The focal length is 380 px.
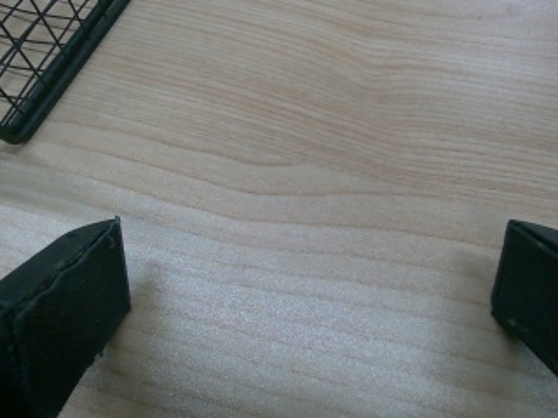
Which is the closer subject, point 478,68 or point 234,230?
point 234,230

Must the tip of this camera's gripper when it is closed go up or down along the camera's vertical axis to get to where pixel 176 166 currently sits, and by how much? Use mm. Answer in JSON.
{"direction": "up", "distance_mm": 19}

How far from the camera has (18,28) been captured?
14.2cm

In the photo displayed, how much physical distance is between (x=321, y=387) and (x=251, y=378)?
0.016m

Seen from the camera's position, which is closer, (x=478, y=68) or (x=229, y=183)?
(x=229, y=183)

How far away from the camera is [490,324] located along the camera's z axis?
0.312 feet

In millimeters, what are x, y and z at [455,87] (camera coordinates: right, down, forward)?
(60, -41, 129)

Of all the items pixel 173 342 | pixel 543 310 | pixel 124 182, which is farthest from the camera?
pixel 124 182

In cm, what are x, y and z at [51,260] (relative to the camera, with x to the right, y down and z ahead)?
(-4.0, 0.9, 6.6)

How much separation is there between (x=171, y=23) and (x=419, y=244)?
0.393 feet

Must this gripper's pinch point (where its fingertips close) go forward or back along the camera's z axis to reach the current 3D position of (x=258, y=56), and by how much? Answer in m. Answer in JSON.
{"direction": "forward", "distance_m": 0.023}

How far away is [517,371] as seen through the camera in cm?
9.0

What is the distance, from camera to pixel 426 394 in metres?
0.088

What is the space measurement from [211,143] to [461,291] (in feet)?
0.272

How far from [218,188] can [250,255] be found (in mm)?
23

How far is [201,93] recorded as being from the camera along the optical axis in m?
0.128

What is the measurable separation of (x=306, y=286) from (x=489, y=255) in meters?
0.051

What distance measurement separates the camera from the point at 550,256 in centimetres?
6.9

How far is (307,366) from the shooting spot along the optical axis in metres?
0.091

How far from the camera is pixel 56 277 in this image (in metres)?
0.062

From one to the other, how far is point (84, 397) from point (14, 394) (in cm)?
3.7

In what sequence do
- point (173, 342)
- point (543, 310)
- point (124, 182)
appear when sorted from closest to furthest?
point (543, 310) → point (173, 342) → point (124, 182)

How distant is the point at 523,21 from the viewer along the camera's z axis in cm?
14.3

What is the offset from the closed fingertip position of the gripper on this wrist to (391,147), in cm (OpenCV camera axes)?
(2.7, -2.6, 0.6)

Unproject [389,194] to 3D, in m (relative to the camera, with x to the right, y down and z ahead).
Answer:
(0.032, -0.004, 0.111)

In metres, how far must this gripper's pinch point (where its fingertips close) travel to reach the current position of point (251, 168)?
0.025

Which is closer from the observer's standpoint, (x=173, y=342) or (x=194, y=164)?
(x=173, y=342)
